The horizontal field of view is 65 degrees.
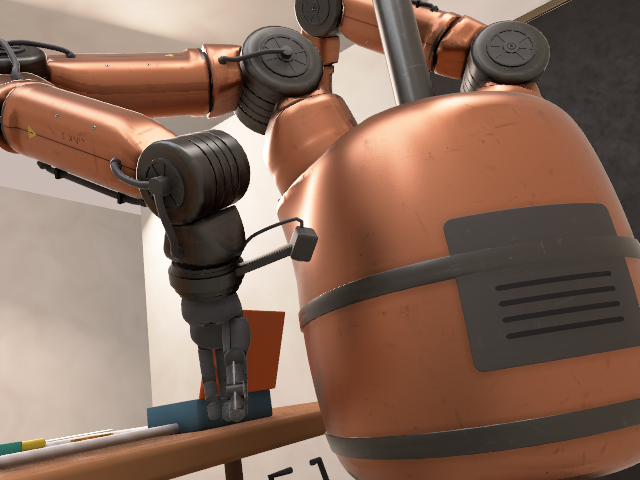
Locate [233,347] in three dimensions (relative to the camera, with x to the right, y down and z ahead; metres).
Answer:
(-0.076, 0.094, 0.443)

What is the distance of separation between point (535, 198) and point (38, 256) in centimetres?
410.9

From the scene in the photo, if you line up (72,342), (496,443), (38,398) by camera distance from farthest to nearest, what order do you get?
(72,342), (38,398), (496,443)

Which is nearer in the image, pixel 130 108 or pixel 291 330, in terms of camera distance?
pixel 130 108

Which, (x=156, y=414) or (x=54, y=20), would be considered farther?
(x=54, y=20)

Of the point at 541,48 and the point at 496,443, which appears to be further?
the point at 541,48

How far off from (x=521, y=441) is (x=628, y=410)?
96mm

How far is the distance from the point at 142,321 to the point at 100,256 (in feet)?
2.169

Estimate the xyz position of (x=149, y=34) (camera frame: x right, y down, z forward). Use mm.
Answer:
(-1033, -1245, 3068)

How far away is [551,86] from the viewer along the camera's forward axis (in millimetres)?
2169

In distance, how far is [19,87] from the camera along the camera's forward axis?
0.464 metres

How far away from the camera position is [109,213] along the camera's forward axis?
14.599 feet

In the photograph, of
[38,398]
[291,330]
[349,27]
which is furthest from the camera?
[38,398]

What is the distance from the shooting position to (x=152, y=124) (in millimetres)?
434

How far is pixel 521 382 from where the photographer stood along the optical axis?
1.320 ft

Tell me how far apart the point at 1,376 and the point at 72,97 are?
12.019 ft

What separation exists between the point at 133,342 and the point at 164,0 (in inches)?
107.27

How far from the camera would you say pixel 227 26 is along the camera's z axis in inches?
122.34

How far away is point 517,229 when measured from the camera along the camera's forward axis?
0.430 metres

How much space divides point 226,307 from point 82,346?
395.1 cm

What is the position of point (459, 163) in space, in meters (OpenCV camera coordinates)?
(0.125, -0.069, 0.455)

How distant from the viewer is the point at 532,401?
400mm

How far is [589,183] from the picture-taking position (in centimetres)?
47.3
